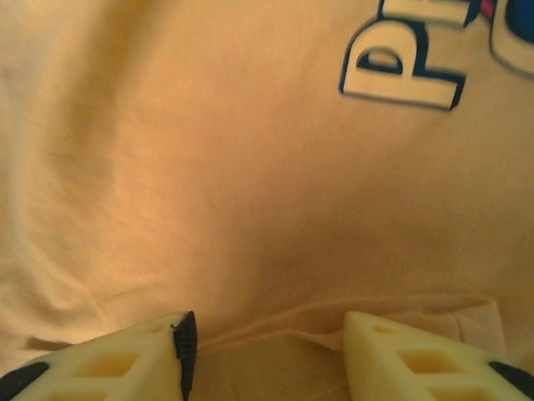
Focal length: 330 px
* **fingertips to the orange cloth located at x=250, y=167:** 0.052 m.
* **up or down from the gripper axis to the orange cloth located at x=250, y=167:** Up.
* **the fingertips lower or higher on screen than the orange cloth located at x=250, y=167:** Lower.
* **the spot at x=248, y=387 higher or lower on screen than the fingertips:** Lower.
